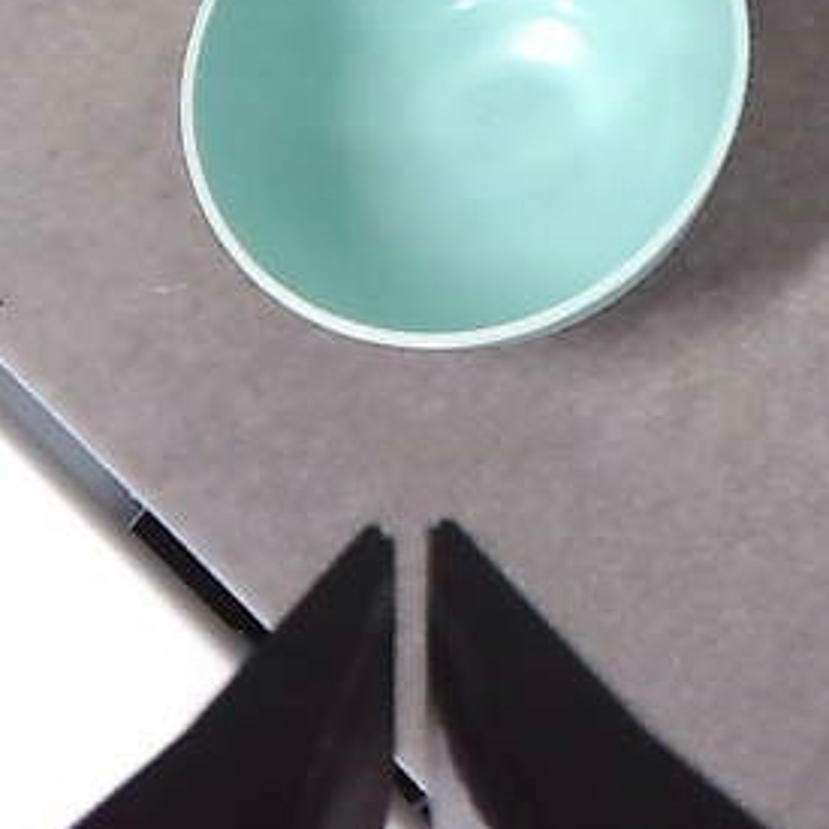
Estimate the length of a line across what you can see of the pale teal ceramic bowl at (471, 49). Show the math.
Physical size ≈ 12.1 cm
Edge pixels: (185, 78), (746, 78)
Size in the image = 746 - 185 = 561 px
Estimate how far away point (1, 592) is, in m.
0.333
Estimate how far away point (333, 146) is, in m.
0.328
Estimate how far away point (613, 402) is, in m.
0.306
